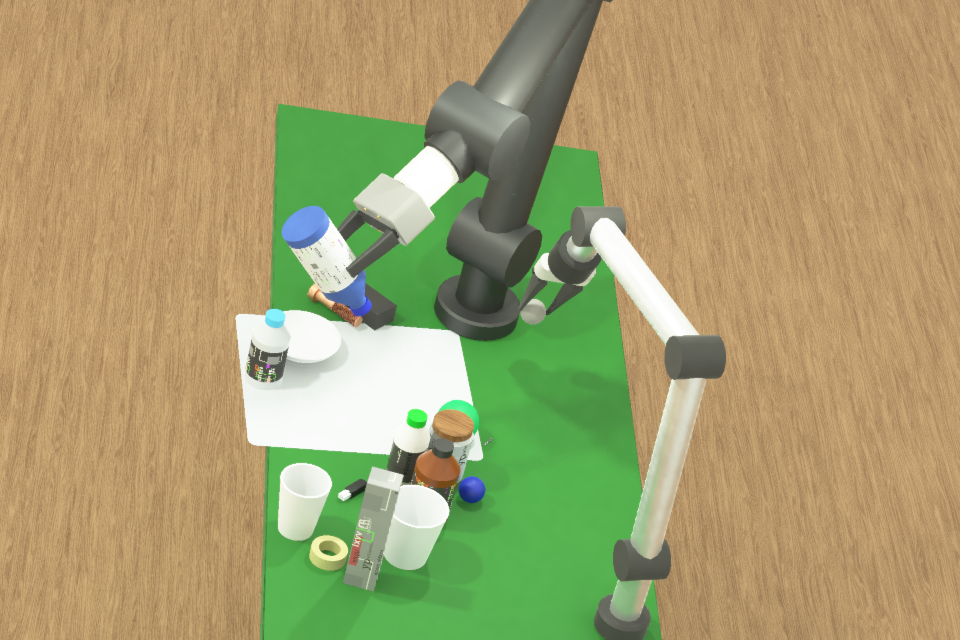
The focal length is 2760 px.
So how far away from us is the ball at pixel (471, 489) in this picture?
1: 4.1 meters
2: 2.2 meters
1: 4.1 meters

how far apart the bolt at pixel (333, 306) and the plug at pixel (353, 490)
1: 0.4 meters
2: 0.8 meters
1: 0.4 meters

